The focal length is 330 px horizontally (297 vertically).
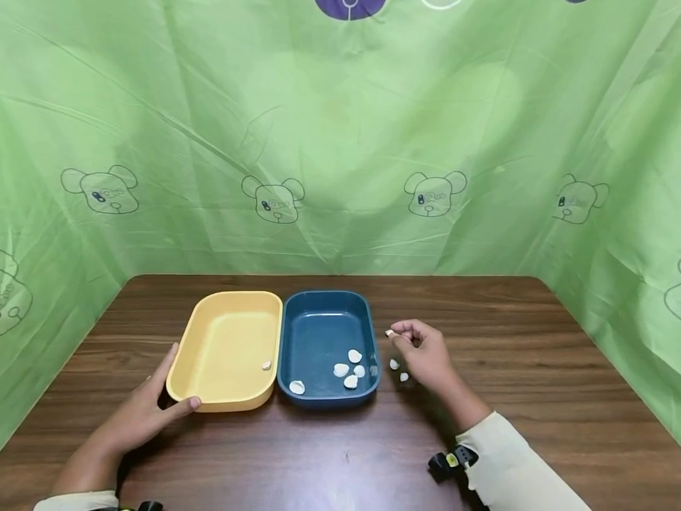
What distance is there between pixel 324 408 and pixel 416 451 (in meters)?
0.152

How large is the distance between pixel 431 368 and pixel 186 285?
59.1 cm

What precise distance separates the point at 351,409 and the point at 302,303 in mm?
227

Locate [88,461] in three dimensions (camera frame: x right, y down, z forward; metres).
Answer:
(-0.300, 0.272, 0.390)

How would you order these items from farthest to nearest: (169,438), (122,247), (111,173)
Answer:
(122,247) > (111,173) > (169,438)

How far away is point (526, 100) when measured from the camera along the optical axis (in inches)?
21.61

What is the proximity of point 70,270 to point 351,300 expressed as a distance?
520 mm

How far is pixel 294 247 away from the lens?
0.734 meters

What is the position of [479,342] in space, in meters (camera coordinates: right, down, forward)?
(0.272, 0.189, 0.652)

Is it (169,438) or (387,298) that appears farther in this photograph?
(387,298)

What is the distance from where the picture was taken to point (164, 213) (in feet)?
2.164

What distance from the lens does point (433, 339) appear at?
19.66 inches

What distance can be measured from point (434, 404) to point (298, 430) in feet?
0.738

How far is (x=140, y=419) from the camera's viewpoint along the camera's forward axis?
0.434 m

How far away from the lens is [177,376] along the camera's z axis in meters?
0.513

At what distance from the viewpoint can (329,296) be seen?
657 millimetres

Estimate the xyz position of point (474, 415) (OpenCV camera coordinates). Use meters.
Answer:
(0.174, 0.230, 0.431)

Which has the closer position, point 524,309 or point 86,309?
point 86,309

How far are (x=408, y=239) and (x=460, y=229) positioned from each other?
0.116m

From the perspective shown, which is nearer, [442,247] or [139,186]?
[139,186]

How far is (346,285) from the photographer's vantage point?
2.620ft

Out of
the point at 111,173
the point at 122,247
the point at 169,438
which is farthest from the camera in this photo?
the point at 122,247

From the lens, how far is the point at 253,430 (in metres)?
0.506
